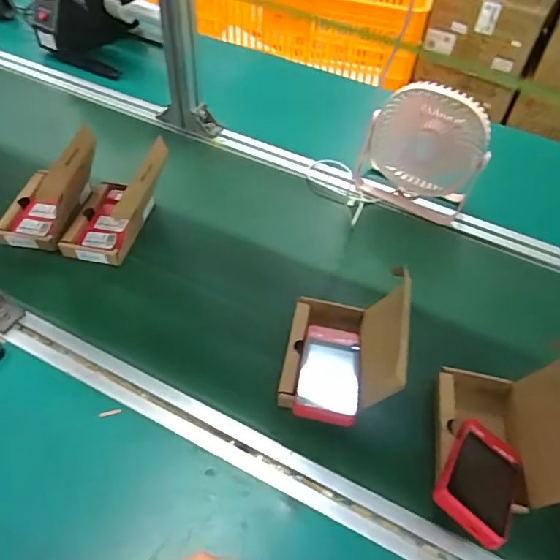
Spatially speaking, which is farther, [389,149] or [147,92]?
[147,92]

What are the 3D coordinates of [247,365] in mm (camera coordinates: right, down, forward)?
(-39, 102, 566)

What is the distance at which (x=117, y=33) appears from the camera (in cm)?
105.5

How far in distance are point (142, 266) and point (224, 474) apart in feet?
1.002

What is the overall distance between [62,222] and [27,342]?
0.166 metres

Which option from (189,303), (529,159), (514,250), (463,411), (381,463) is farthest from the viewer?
(529,159)

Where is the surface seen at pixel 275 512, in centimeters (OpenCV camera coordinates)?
(-0.4, 21.8, 44.9)

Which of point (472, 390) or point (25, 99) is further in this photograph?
point (25, 99)

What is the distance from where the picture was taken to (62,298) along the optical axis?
0.622 meters

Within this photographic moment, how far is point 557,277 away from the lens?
676 mm

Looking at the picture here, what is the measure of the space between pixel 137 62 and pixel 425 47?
0.955 meters

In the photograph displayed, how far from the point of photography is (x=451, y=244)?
710 millimetres

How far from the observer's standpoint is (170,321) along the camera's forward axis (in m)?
0.601

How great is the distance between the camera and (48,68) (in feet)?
3.199

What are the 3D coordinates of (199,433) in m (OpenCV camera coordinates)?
(-0.083, 0.159, 0.497)

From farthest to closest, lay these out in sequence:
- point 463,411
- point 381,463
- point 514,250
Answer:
1. point 514,250
2. point 463,411
3. point 381,463

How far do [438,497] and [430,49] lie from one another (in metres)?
1.473

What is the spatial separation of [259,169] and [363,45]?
2.442ft

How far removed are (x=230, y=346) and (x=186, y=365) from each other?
5.8 centimetres

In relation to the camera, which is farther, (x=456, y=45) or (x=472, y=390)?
(x=456, y=45)

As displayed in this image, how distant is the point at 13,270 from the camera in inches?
25.24

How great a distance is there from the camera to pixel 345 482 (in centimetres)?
47.6

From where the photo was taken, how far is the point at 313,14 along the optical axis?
125.7cm
